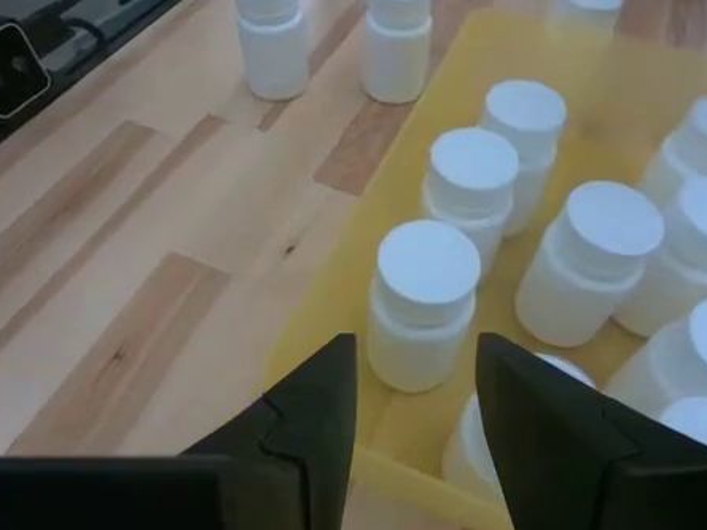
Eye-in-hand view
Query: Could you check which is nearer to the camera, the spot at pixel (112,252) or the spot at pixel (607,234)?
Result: the spot at pixel (607,234)
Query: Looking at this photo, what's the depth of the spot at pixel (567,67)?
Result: roughly 287 mm
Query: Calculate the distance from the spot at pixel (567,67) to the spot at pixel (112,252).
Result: roughly 266 mm
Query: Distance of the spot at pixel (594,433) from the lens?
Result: roughly 63 mm
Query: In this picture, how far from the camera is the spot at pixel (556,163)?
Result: roughly 305 mm
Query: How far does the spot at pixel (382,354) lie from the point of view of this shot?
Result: roughly 203 mm
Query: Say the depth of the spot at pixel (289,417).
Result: roughly 68 mm
